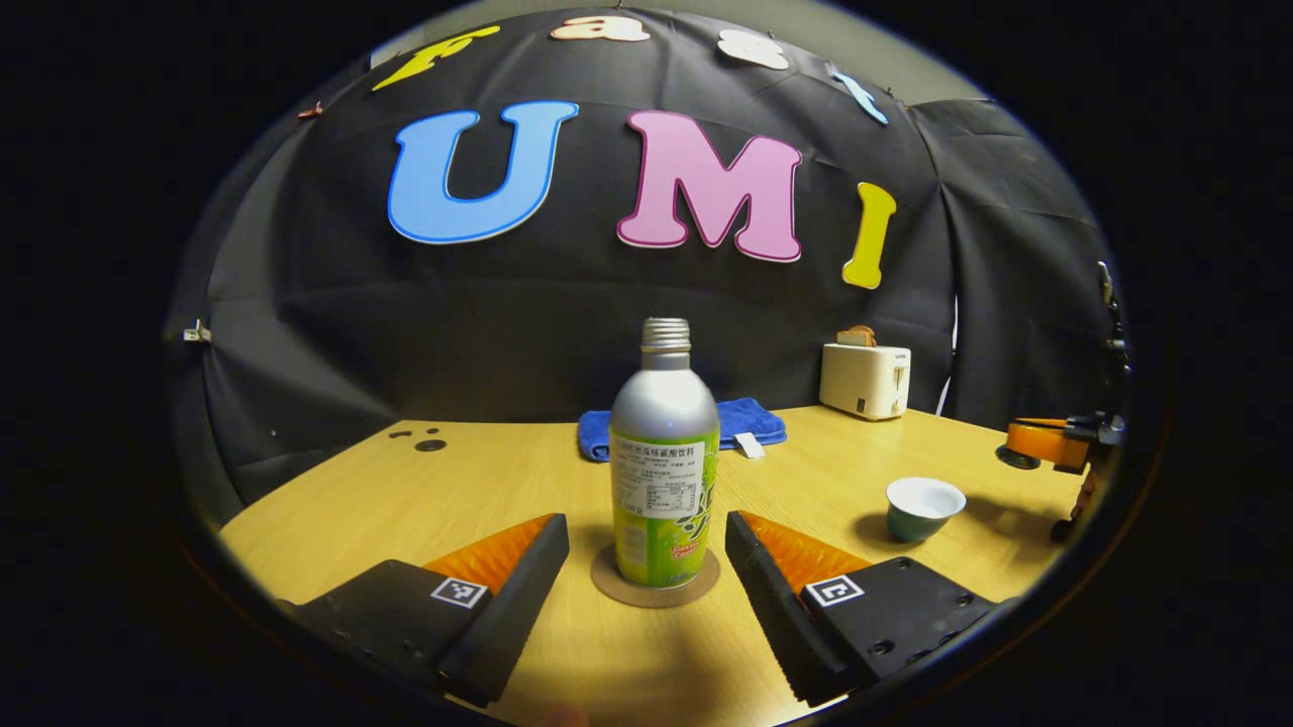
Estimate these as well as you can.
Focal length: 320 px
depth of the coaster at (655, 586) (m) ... 0.164
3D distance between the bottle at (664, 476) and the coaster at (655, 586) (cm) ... 10.1
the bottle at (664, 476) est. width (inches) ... 2.2
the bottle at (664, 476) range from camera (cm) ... 15.1
